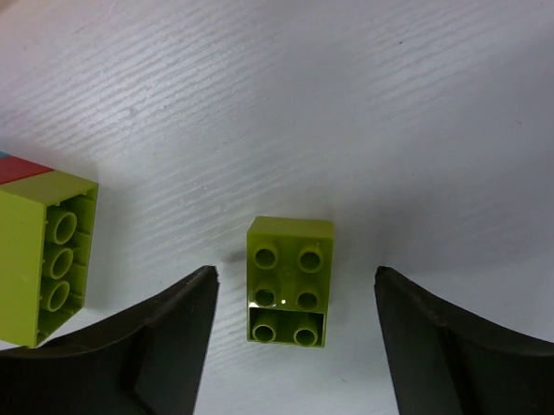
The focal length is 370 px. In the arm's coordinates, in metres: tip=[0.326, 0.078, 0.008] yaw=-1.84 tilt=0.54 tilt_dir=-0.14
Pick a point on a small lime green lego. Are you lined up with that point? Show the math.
Small lime green lego: pixel (289, 250)
Where the gripper would land: (295, 274)
Gap right in the picture ≈ -0.001 m
Gap up in the picture ≈ 0.016 m
Picture right, in the arm's axes = (cos(yaw), sin(yaw)) = (cos(-1.84), sin(-1.84)) = (-0.266, -0.964)
Picture up, in the arm's axes = (-sin(yaw), cos(yaw)) = (0.964, -0.266)
Move = gap right × picture right + gap up × picture up = -0.001 × (-0.266, -0.964) + 0.016 × (0.964, -0.266) = (0.016, -0.003) m
New position = tip + move = (0.326, 0.078) + (0.016, -0.003) = (0.342, 0.075) m
Length of the move = √(0.016² + (-0.003)²) = 0.016 m
Lined up (within 0.02 m)? 0.016 < 0.02, so yes
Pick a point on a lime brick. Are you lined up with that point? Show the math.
Lime brick: pixel (47, 210)
Where the gripper would land: (295, 274)
Gap right in the picture ≈ -0.088 m
Gap up in the picture ≈ 0.031 m
Picture right, in the arm's axes = (cos(yaw), sin(yaw)) = (cos(-1.84), sin(-1.84)) = (-0.266, -0.964)
Picture up, in the arm's axes = (-sin(yaw), cos(yaw)) = (0.964, -0.266)
Move = gap right × picture right + gap up × picture up = -0.088 × (-0.266, -0.964) + 0.031 × (0.964, -0.266) = (0.053, 0.077) m
New position = tip + move = (0.326, 0.078) + (0.053, 0.077) = (0.379, 0.155) m
Length of the move = √(0.053² + 0.077²) = 0.093 m
Lined up (within 0.02 m)? 0.093 ≥ 0.02, so no
